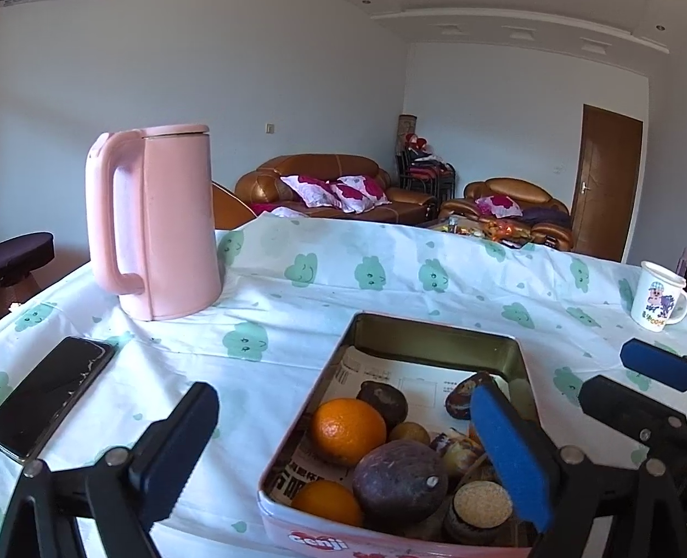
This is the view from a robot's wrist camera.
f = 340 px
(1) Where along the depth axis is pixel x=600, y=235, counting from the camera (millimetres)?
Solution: 3412 millimetres, roughly.
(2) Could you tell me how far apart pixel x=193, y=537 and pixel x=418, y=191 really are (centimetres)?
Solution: About 404.3 centimetres, straight-line.
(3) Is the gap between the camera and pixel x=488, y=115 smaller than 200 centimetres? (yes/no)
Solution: No.
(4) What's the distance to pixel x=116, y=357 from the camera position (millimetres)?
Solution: Its depth is about 264 millimetres.
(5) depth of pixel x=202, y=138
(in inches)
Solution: The depth is 13.1 inches.
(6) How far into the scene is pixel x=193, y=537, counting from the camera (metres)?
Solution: Pixel x=193, y=537 sits about 0.127 metres away.
